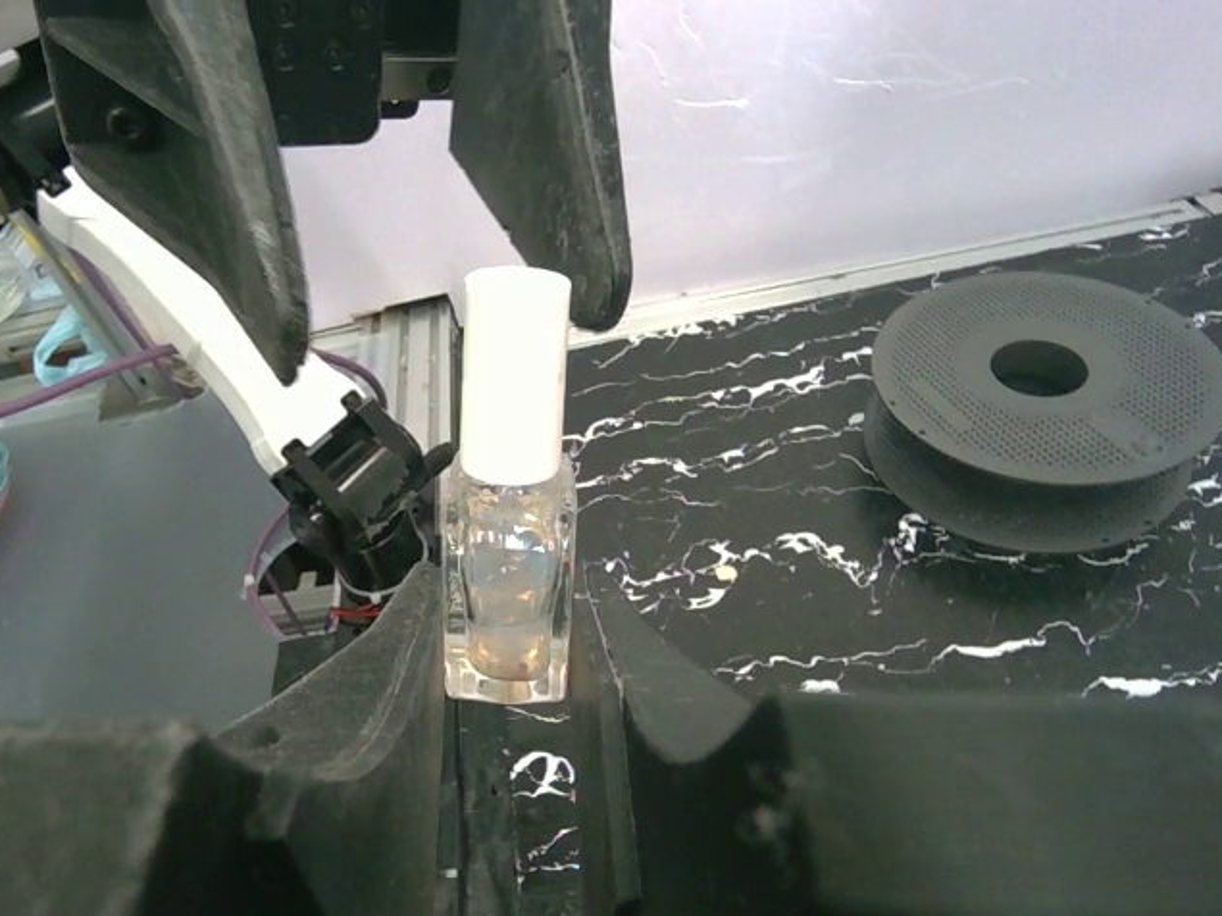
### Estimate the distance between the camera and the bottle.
Around 12.6 centimetres

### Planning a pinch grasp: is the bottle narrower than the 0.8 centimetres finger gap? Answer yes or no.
No

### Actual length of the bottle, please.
Around 6.7 centimetres

